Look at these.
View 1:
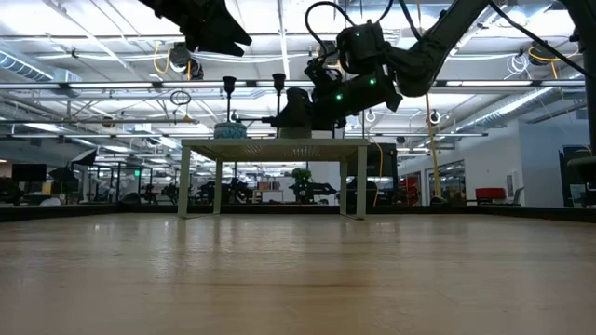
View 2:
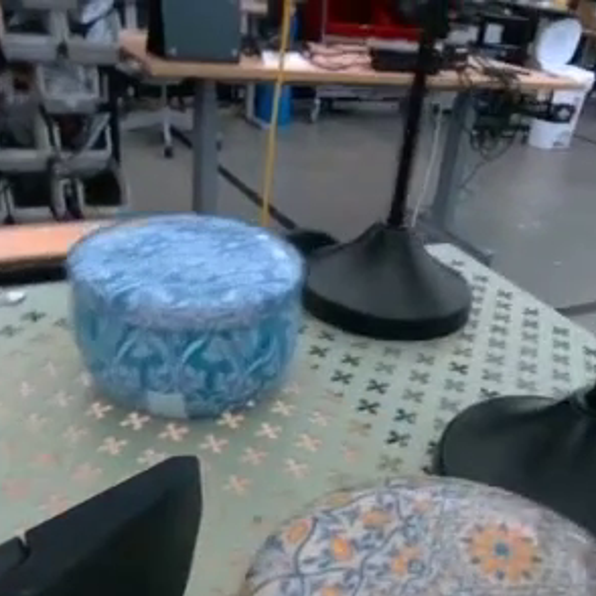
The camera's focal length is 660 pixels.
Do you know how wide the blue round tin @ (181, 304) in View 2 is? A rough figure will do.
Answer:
2 inches
